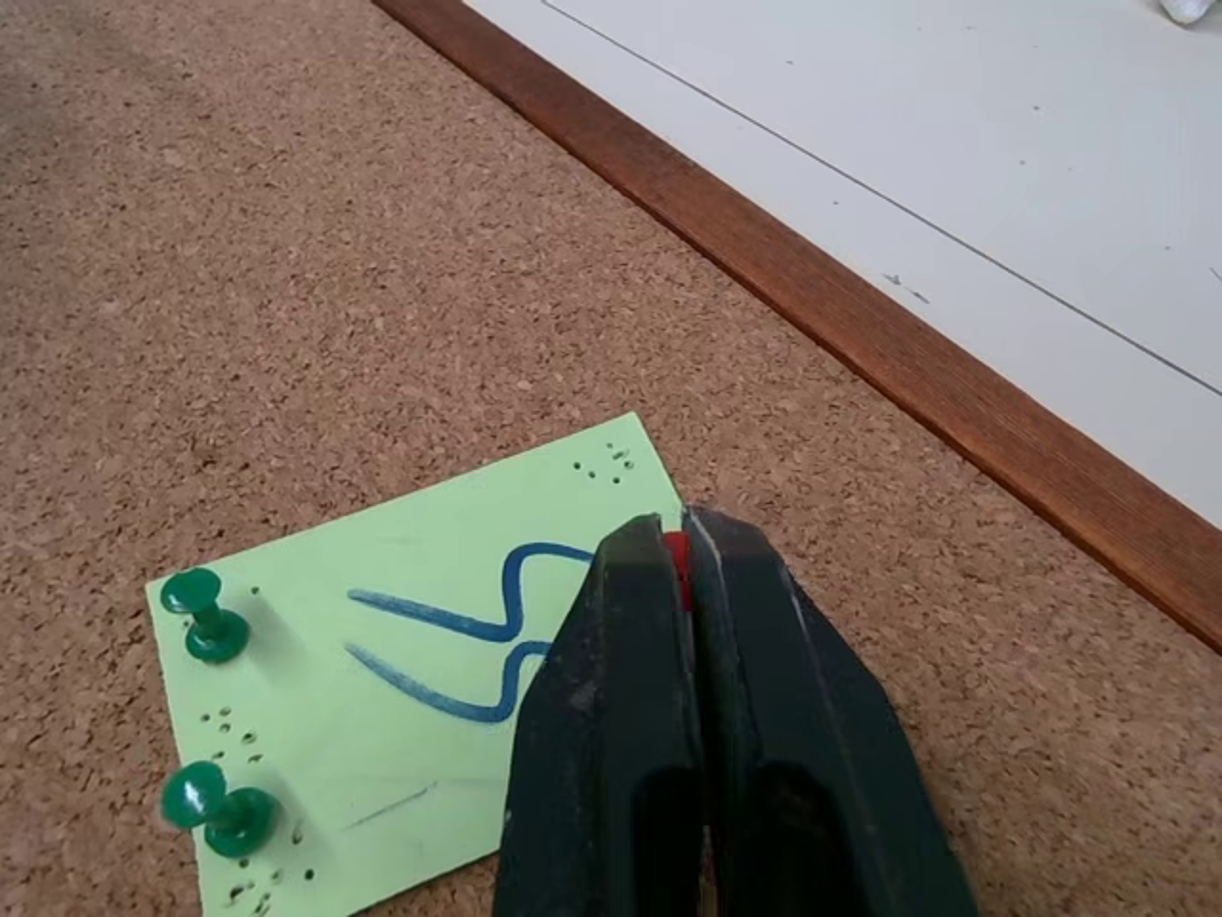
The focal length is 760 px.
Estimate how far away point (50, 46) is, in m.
0.186
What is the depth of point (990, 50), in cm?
22.4
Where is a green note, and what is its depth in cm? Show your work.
Pixel: (384, 726)
Edges: (370, 508), (491, 853)
Span in the image = sqrt((491 - 370)^2 + (853 - 508)^2) = 366 px
Actual span ≈ 5.1 cm
Depth = focal length * actual span / span in the image = 760 * 5.1 / 366 = 10.6 cm
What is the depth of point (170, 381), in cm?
12.7
